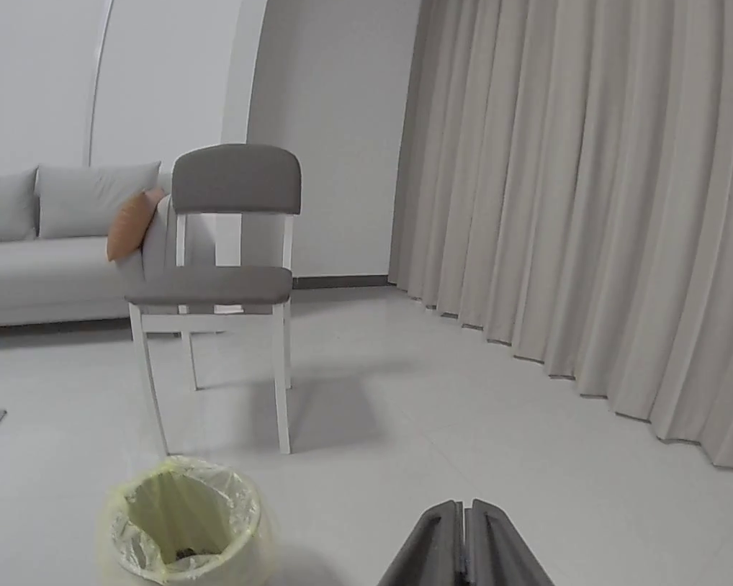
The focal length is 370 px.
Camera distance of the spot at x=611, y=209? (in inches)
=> approximately 45.7 in
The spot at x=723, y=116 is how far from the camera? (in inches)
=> approximately 29.2 in
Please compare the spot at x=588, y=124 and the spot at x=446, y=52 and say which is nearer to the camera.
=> the spot at x=588, y=124
